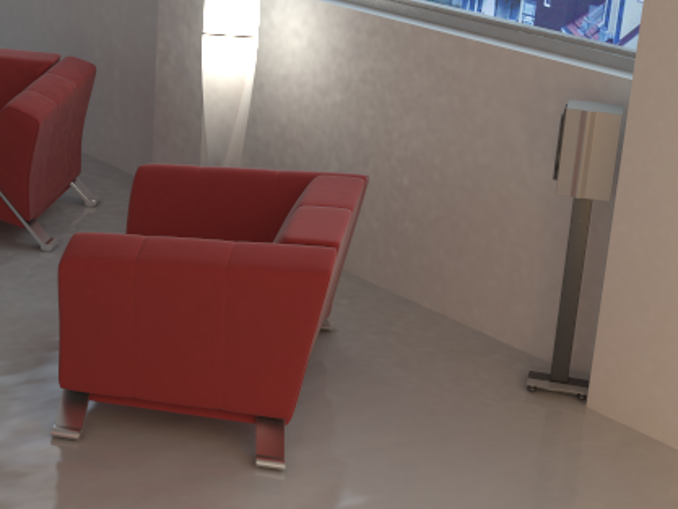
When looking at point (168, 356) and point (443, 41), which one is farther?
point (443, 41)

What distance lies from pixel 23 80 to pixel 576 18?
2.85 metres

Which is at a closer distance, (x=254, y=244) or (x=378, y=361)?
(x=254, y=244)

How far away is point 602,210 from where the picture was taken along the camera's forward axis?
5.54 m

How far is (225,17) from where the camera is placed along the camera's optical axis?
6312 millimetres

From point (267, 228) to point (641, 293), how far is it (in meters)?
1.40

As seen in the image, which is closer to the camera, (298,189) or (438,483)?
(438,483)

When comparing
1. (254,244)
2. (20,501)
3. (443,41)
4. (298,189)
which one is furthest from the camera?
(443,41)

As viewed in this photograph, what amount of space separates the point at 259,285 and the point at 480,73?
5.44ft

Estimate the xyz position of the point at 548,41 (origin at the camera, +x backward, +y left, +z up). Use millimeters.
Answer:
(-5706, -817, 835)

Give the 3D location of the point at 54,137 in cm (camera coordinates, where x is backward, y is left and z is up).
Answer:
(-674, 135, 55)

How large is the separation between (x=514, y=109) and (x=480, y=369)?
103 centimetres

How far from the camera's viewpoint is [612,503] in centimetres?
483

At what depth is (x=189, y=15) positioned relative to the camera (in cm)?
688

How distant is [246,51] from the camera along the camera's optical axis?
636cm

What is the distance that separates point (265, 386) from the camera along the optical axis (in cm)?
484

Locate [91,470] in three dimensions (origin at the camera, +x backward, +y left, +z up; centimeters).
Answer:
(-471, 81, -71)

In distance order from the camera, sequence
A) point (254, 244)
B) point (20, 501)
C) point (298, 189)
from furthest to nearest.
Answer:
point (298, 189) > point (254, 244) > point (20, 501)

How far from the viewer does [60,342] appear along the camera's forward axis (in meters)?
4.90

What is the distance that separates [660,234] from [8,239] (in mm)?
3104

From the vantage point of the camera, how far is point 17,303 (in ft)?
19.7

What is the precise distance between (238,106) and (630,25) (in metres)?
1.84

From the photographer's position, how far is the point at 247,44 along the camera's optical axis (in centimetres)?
635
